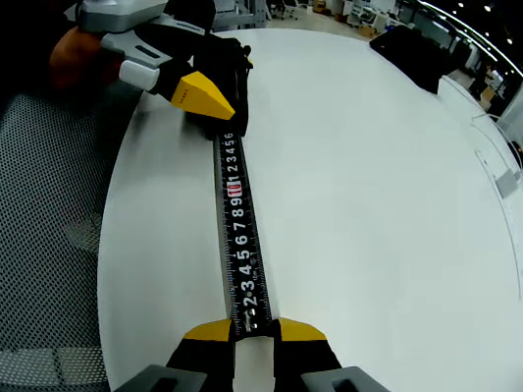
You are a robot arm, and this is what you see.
[request] Is the tape measure small enough across to fit a 1 centimeter opening? (Y/N)
[reply] N.
[request] How far away from the viewer does the tape measure sit? Reply in plain English.
[reply] About 12.1 centimeters from the camera.
